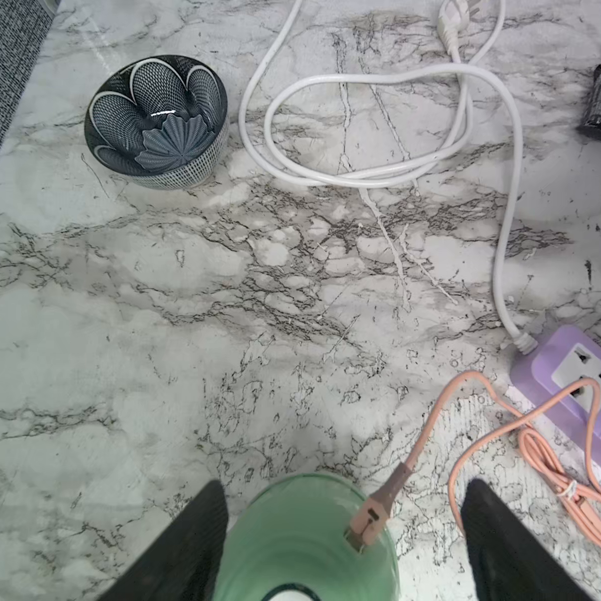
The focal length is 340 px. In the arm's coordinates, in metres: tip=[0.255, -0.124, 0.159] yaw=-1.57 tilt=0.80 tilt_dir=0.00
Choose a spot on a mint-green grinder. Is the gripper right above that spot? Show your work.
Mint-green grinder: at (291, 558)
Spot straight below the gripper: (338, 455)
Gap right in the image ≈ -0.017 m
Gap up in the image ≈ -0.024 m
Image right, in the arm's axes = (cos(yaw), sin(yaw)) = (cos(-1.57), sin(-1.57)) = (0.001, -1.000)
Image up, in the arm's axes = (-sin(yaw), cos(yaw)) = (1.000, 0.001)
Move = gap right × image right + gap up × image up = -0.017 × (0.001, -1.000) + (-0.024) × (1.000, 0.001) = (-0.024, 0.017) m
New position = tip + move = (0.255, -0.124) + (-0.024, 0.017) = (0.231, -0.107) m
Length of the move = √((-0.024)² + 0.017²) = 0.029 m
Lined up (within 0.02 m)? 0.029 ≥ 0.02, so no
